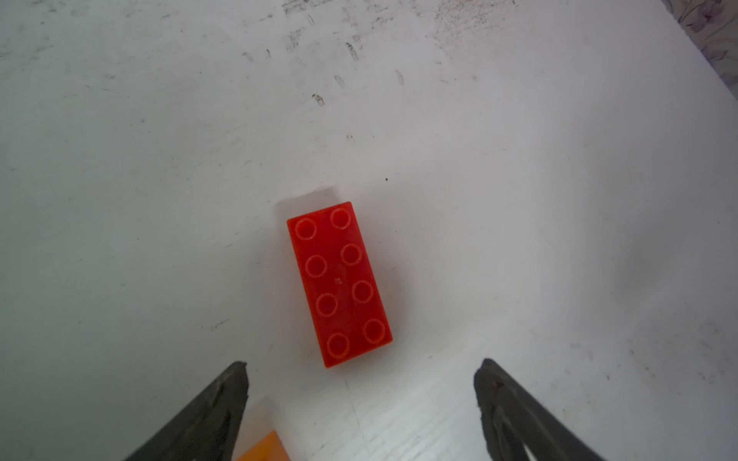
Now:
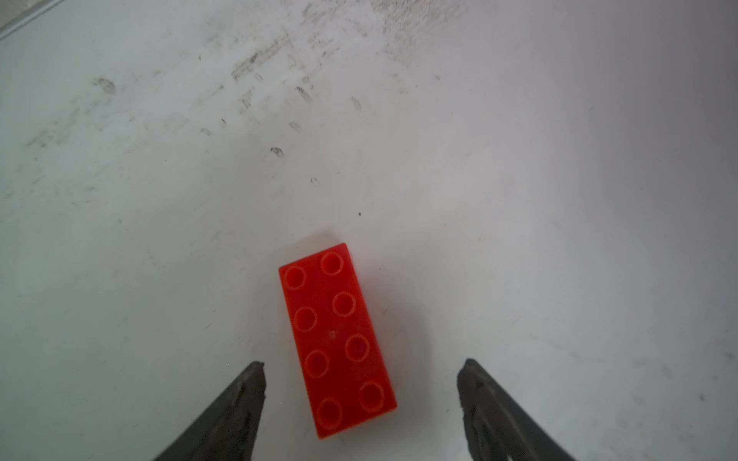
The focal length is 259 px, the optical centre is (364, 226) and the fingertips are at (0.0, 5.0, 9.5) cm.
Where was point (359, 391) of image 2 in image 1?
[364, 326]
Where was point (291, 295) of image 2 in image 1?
[302, 244]
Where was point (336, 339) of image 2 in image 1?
[344, 284]
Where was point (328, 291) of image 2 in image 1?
[337, 243]
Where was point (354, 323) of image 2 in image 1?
[360, 271]
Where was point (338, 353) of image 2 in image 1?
[346, 295]
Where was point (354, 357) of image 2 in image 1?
[359, 299]
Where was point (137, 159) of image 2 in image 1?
[168, 61]
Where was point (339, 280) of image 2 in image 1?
[347, 233]
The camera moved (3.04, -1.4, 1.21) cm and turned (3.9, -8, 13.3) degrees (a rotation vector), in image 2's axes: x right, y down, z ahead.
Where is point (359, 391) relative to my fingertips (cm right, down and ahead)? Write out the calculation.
In image 1: (364, 326)
Lens distortion: small
With the camera's turn undone = (364, 326) rotated by (-3.9, 8, -13.3) degrees = (427, 341)
Parallax in x = 427 − 359 = 68 px
Pixels from centre = 427 − 364 = 63 px
Depth = (focal length × move right − pixels from centre × move ahead) ÷ parallax = (259 × 3.04 − 63 × 1.21) ÷ 68 = (787.36 − 76.23) ÷ 68 = 711.13 ÷ 68 = 10.5 cm
Right of the camera ≈ -0.2 cm
Down from the camera ≈ 6.3 cm
Offset = (right, down, depth) − fingertips = (-0.2, 6.3, 10.5) − (0.0, 5.0, 9.5) = (-0.2, 1.3, 1.0) cm
Between the fingers? maybe
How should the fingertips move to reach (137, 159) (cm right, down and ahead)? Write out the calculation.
In image 1: (168, 61)
Lens distortion: small
With the camera's turn undone = (168, 61) rotated by (-3.9, 8, -13.3) degrees = (199, 137)
Parallax in x = 199 − 137 = 62 px
Pixels from centre = 199 − 364 = -165 px
Depth = (focal length × move right − pixels from centre × move ahead) ÷ parallax = (259 × 3.04 − (-165) × 1.21) ÷ 62 = (787.36 − (-199.65)) ÷ 62 = 987.01 ÷ 62 = 15.9 cm
Right of the camera ≈ -14.0 cm
Down from the camera ≈ -3.9 cm
Offset = (right, down, depth) − fingertips = (-14.0, -3.9, 15.9) − (0.0, 5.0, 9.5) = (-14.0, -8.9, 6.4) cm
Between the fingers? no
